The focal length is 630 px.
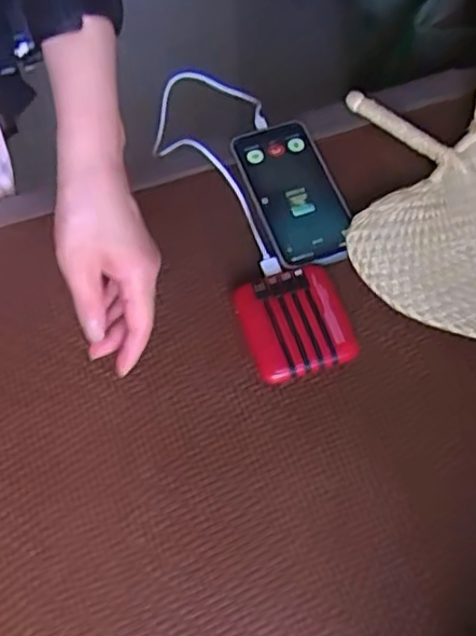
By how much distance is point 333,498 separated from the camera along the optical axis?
467 mm

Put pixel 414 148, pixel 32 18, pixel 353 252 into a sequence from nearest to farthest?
pixel 32 18
pixel 353 252
pixel 414 148

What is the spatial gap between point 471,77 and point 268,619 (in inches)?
21.77

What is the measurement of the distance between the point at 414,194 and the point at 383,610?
35.7 cm

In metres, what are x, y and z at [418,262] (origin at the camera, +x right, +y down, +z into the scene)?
(0.156, -0.047, 0.550)

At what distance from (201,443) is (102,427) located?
0.08 meters

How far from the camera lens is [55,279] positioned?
55.7 centimetres

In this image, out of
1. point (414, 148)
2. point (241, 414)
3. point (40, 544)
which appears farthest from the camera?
point (414, 148)

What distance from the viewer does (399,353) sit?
534mm

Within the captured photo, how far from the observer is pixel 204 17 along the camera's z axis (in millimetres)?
2268

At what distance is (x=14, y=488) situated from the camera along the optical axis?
47.1 cm

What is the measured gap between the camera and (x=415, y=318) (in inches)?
20.83

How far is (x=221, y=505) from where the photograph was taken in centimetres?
46.2

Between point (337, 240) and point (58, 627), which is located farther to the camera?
point (337, 240)

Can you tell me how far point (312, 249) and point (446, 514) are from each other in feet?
0.83

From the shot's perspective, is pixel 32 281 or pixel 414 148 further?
pixel 414 148

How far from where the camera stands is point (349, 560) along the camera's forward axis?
1.445 ft

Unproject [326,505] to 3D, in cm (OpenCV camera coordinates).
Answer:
(6.7, 14.0, 46.2)

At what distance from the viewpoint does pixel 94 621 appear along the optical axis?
42.0cm

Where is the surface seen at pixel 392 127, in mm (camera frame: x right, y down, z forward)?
(148, -180, 618)

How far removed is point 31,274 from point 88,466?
0.602 ft

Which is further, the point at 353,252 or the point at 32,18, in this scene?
the point at 353,252

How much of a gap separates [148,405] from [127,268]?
0.13 m
